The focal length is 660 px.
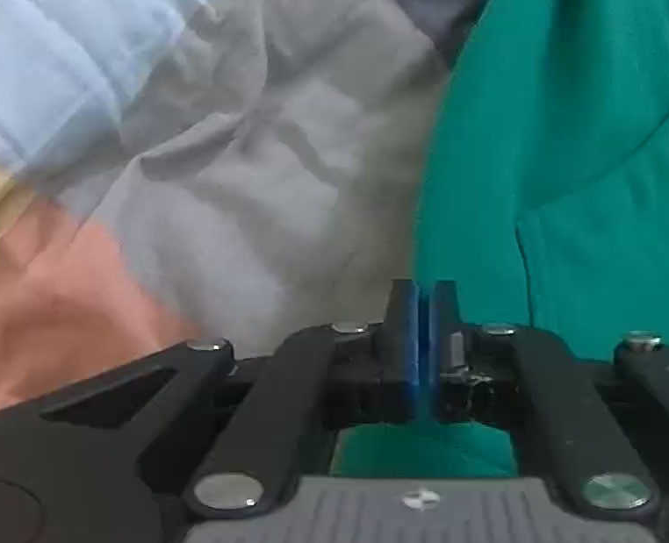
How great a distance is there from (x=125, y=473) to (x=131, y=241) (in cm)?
16.5

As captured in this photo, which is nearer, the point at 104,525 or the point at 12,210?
the point at 104,525

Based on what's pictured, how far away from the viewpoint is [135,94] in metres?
0.23

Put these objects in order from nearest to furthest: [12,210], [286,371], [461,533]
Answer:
[461,533]
[286,371]
[12,210]

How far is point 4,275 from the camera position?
0.699 ft

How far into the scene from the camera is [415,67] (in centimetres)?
27.4

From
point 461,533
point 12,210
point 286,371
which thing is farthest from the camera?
point 12,210

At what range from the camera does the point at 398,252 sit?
0.831 ft

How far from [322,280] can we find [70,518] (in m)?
0.18

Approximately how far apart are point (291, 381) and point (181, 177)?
0.525 feet

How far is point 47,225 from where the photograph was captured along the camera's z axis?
0.22 meters

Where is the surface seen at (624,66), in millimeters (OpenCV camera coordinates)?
(134, -93, 273)

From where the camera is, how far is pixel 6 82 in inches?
7.83

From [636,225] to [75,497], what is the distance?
0.863ft

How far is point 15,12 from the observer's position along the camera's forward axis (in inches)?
7.99

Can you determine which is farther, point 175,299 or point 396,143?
point 396,143

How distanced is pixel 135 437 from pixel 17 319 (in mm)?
159

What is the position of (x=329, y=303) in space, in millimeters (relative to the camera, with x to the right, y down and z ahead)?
(-2, 11, 240)

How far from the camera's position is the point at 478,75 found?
23.8 centimetres

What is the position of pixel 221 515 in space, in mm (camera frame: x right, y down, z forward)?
(-12, 25, 64)

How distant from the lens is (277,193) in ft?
0.81

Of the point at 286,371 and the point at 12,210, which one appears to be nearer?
the point at 286,371

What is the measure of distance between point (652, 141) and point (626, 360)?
0.23 meters
